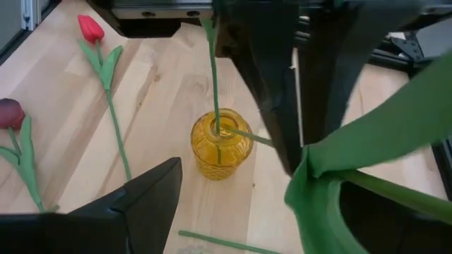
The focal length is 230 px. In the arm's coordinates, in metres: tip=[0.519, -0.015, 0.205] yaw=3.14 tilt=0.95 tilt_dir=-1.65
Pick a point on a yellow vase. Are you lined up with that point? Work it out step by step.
Yellow vase: pixel (220, 143)
Spot straight below the gripper: (216, 234)
Offset right in the image ~ -0.006 m
Offset up in the image ~ 0.069 m
Image right, in the arm's axes = (cos(yaw), sin(yaw)) = (cos(3.14), sin(3.14)) = (-1.000, 0.002)
Image up, in the arm's axes = (-sin(yaw), cos(yaw)) = (-0.002, -1.000)
Move = offset right * image right + offset up * image up = -0.006 * (-1.000, 0.002) + 0.069 * (-0.002, -1.000) = (0.006, -0.069) m
New position = tip + move = (0.519, -0.015) + (0.006, -0.069) = (0.525, -0.084) m
Length of the move = sqrt(0.006**2 + (-0.069)**2) = 0.069 m
Lined up (within 0.02 m)? 0.069 >= 0.02, so no
